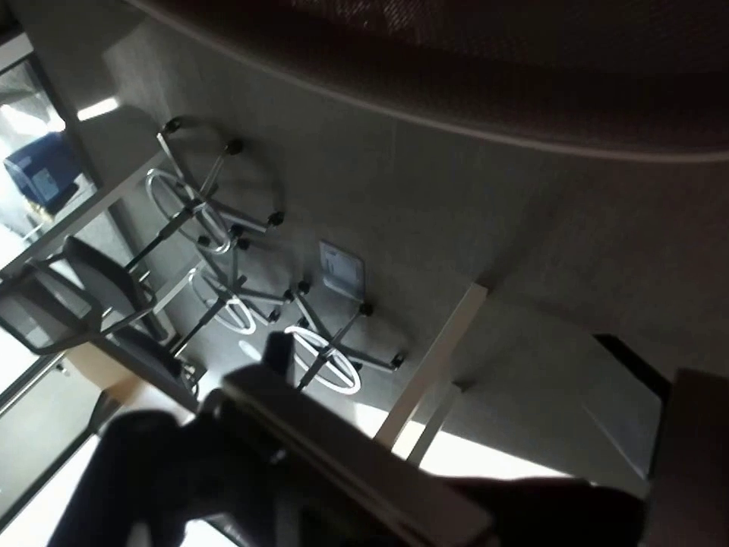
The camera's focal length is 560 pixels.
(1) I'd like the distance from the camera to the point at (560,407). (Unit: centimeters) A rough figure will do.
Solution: I'd say 246 cm.
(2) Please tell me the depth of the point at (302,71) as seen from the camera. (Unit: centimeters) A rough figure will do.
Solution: The camera is 26 cm from the point at (302,71).
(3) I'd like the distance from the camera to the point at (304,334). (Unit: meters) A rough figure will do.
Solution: Roughly 3.21 m.
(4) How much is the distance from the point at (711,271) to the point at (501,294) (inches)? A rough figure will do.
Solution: Looks like 28 in.
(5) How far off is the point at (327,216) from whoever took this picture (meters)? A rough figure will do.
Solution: Approximately 2.42 m.
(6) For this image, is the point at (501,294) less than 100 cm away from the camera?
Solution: No.
